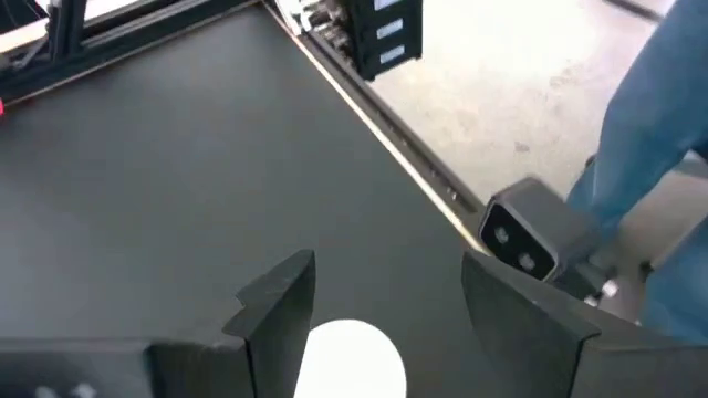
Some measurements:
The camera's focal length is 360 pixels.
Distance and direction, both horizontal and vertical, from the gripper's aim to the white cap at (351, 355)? 1.2cm left; 4.2cm down.
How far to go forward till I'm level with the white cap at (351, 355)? 0.7cm.
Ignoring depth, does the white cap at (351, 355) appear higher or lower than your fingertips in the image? Lower.
